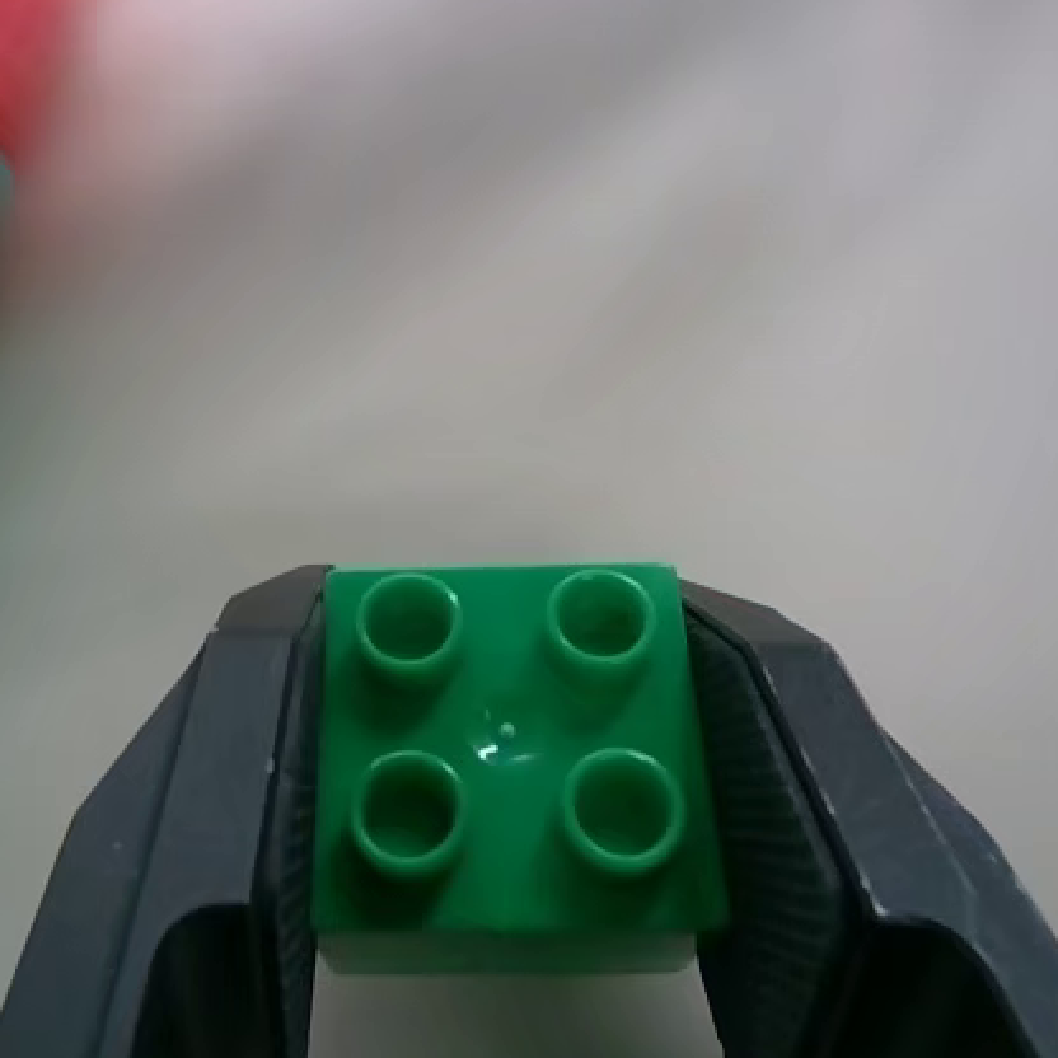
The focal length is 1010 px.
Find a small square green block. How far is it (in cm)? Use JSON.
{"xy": [512, 771], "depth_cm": 7.7}
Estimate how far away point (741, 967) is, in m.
0.07
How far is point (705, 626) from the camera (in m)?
0.08
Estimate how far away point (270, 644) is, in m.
0.07
